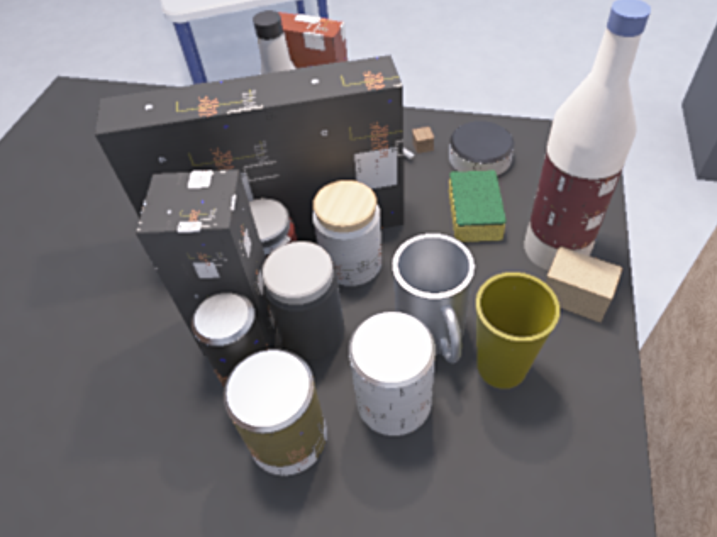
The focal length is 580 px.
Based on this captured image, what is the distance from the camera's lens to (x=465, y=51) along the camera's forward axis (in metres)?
2.09

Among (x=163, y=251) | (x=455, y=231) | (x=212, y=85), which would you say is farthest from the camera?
(x=455, y=231)

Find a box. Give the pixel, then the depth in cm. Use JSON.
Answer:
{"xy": [582, 283], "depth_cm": 60.1}

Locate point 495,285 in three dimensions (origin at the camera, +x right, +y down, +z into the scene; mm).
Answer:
(128, 16, 538)

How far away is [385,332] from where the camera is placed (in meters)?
0.51

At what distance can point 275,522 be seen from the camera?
0.53 m

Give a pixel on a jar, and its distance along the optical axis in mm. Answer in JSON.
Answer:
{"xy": [350, 231], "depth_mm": 600}

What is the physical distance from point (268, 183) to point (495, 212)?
0.27m

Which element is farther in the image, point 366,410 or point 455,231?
point 455,231

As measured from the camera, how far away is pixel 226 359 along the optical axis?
20.06 inches

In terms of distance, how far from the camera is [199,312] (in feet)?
1.66

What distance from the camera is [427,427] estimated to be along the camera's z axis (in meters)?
0.57

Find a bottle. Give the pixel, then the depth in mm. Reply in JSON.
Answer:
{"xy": [589, 144], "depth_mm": 522}

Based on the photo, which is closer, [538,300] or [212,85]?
[538,300]

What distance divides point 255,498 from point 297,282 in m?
0.20

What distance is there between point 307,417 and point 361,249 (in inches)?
8.04

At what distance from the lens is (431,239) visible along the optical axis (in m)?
0.58

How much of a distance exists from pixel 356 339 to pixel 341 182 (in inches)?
7.81

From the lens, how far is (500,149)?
751mm

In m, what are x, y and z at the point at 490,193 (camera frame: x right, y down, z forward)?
(0.162, -0.091, 0.705)
